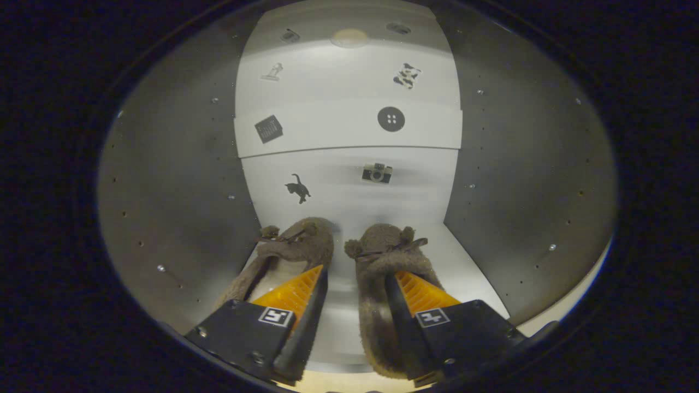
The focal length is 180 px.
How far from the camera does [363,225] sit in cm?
28.0

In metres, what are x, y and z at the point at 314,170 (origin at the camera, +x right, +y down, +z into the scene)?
(-0.056, -0.045, 0.236)

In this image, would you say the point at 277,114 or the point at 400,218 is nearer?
the point at 277,114

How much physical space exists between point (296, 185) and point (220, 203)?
0.114m

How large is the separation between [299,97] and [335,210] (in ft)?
0.644

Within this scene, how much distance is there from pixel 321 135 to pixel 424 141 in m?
0.141

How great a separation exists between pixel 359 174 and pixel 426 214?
0.446 ft

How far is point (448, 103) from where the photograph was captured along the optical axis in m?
0.193

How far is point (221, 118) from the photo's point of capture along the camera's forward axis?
14.9cm

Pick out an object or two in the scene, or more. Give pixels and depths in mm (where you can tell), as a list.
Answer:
- white shelf (327, 131): 212 mm
- open shoe cabinet (175, 207)
- back panel (349, 196): 256 mm

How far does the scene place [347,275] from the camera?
18.9 cm

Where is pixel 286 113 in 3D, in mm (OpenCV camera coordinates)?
(-92, -132, 197)

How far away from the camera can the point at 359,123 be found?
0.209 metres

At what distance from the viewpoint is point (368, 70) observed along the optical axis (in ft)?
0.565

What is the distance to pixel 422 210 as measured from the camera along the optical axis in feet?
0.892

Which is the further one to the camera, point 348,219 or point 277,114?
point 348,219

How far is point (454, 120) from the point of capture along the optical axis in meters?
0.204
